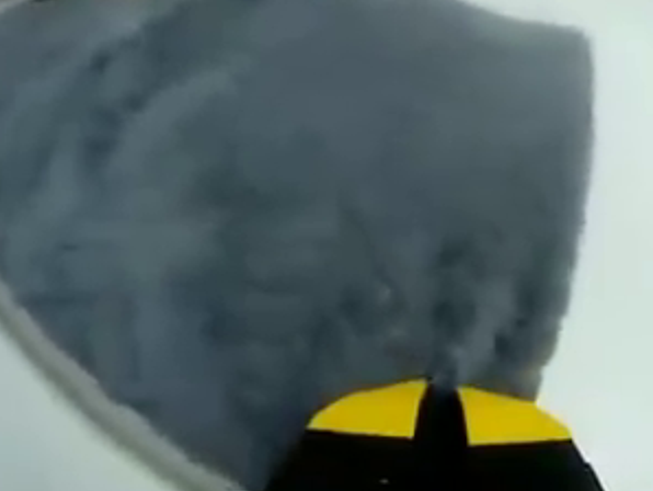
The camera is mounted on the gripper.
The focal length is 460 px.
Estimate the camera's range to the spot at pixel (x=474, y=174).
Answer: 16.4 centimeters
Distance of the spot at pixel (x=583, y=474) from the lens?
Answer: 6.7 centimeters
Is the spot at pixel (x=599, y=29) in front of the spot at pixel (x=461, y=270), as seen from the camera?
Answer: no
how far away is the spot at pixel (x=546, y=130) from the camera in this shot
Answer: 18.7 centimeters
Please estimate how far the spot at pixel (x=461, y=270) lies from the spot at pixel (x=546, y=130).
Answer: 9.7 centimeters
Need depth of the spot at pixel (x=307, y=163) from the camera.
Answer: 16.1 centimeters
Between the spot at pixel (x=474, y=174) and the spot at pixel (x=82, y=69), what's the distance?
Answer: 17.6 centimeters
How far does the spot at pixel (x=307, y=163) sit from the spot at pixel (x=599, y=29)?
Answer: 34.9 centimeters
